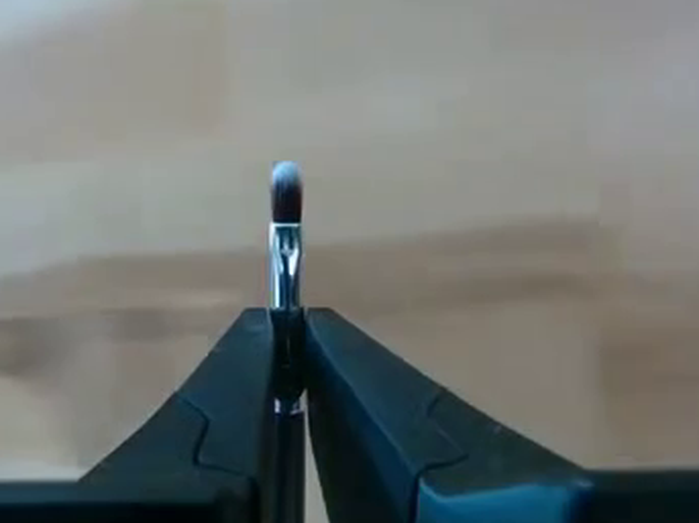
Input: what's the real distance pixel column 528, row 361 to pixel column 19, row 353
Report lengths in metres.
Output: around 0.142 m
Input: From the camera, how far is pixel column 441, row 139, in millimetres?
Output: around 156 mm
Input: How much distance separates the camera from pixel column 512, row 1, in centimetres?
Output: around 15.2 cm
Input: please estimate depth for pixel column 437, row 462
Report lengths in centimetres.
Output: around 6.3 cm
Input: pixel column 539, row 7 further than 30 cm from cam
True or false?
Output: false
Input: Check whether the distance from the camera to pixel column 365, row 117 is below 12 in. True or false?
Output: true
